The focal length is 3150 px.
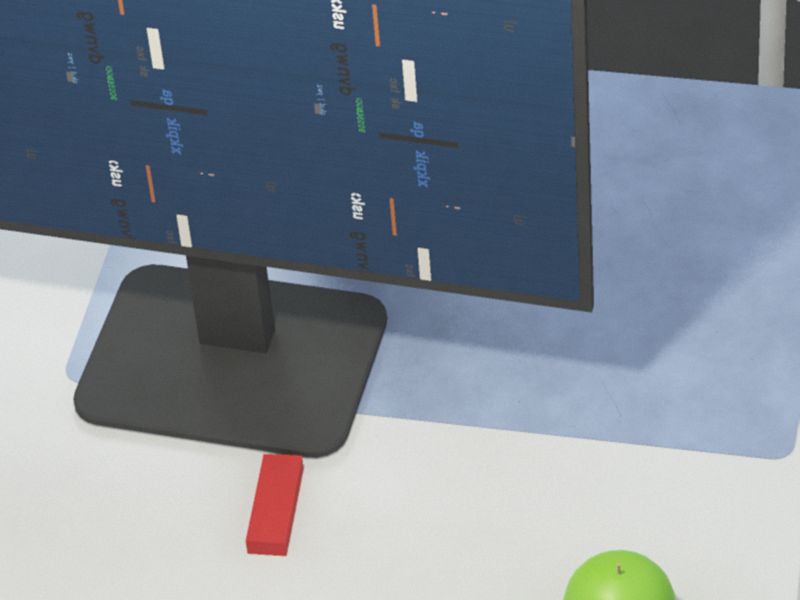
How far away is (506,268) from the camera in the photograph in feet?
7.578

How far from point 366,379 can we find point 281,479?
0.404 ft

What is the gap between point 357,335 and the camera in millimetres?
2471

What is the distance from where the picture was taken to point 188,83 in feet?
7.389

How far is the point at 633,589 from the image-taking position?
220.4cm

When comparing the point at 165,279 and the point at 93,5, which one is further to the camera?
the point at 165,279

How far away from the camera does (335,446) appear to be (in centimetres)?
239.6

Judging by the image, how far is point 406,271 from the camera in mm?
2339

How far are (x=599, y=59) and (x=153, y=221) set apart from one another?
174.6 cm

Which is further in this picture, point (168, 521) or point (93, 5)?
point (168, 521)

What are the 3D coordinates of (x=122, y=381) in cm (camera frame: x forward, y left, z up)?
(245.3, 21.6, -6.3)

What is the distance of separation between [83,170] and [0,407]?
0.224 metres

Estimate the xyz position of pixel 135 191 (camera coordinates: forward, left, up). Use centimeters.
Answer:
(235.0, 19.7, 8.1)

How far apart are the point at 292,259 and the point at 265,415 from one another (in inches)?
5.29

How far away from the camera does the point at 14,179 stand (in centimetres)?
237.4

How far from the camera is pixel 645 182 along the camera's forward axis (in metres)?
2.583

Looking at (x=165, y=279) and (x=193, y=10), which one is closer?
(x=193, y=10)
